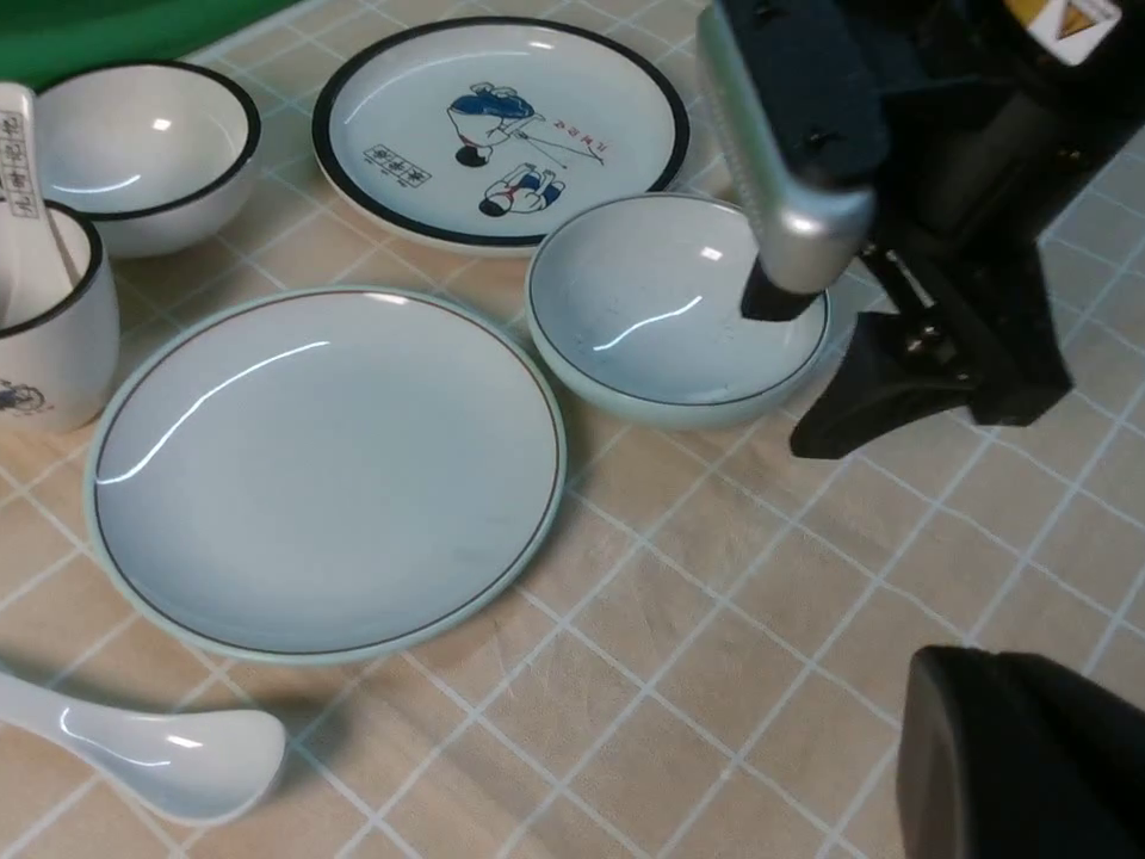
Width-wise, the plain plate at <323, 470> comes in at 7 inches.
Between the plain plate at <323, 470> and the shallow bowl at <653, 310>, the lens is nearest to the plain plate.
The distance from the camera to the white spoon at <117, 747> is 14 inches.
